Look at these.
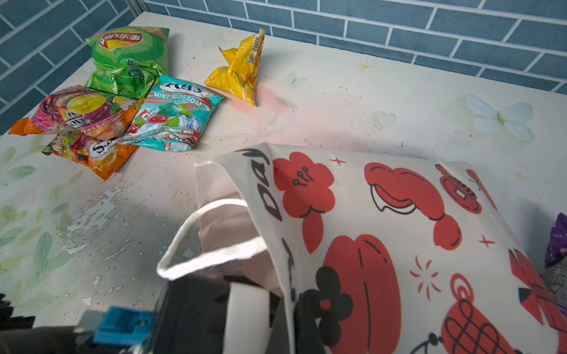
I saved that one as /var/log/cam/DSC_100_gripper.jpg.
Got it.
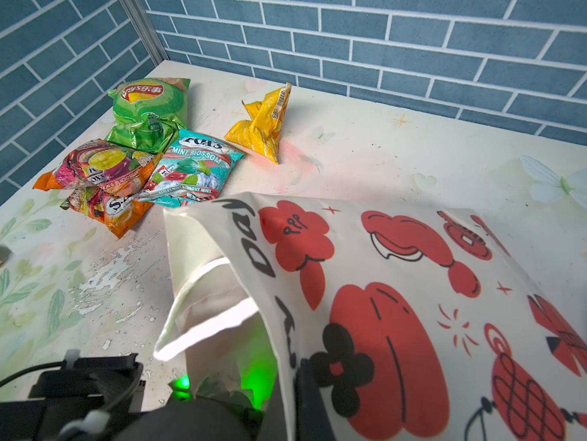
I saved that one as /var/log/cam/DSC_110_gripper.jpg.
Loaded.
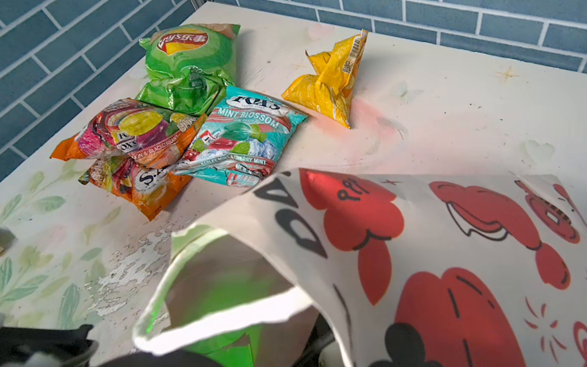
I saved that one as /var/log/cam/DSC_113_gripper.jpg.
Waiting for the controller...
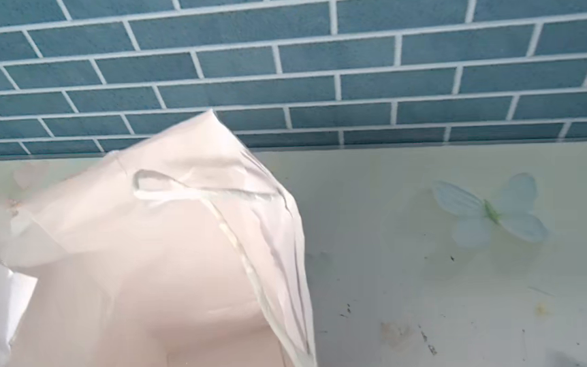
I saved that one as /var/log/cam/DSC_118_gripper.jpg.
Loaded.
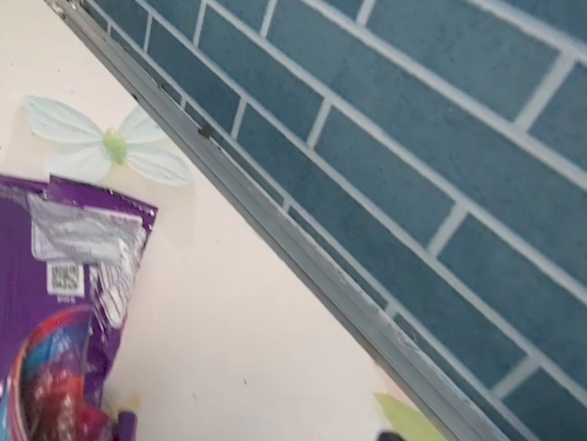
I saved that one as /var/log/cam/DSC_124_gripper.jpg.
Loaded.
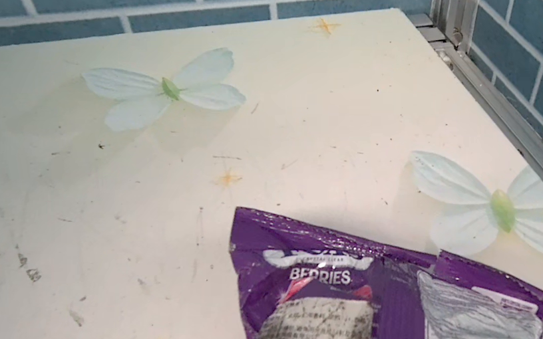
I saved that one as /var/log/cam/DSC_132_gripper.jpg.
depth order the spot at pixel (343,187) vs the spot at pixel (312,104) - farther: The spot at pixel (312,104)
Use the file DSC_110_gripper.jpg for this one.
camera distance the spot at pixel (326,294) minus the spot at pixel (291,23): -0.364 metres
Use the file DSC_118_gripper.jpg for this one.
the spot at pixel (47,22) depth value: 0.493 metres
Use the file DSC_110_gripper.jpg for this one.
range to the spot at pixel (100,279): 0.376 metres
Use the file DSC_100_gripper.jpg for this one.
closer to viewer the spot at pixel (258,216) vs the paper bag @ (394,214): The spot at pixel (258,216)
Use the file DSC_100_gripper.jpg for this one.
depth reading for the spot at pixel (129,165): 0.394 metres
